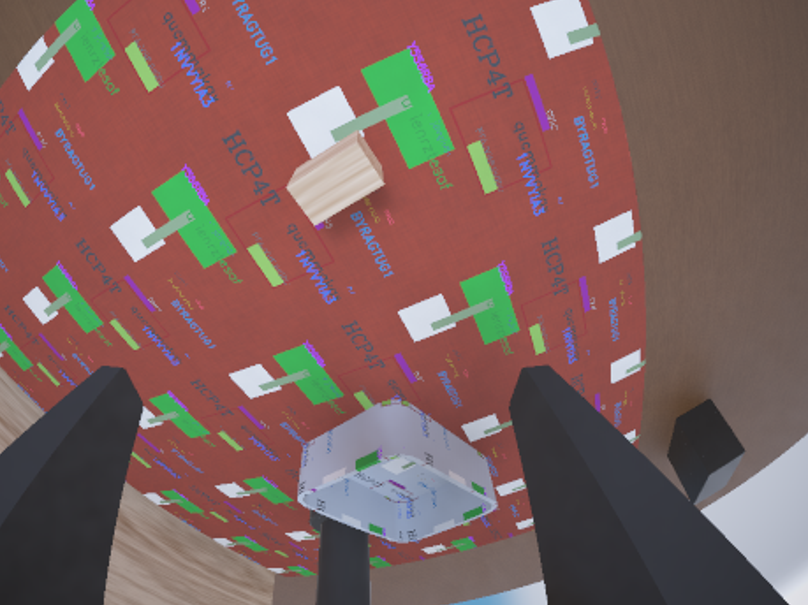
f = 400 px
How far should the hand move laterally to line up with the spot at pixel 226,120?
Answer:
Left by 66 millimetres.
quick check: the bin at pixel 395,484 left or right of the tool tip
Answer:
Right.
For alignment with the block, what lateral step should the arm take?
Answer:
Right by 1 millimetre.
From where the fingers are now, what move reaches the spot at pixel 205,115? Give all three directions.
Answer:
Left by 79 millimetres; up by 41 millimetres; forward by 170 millimetres.
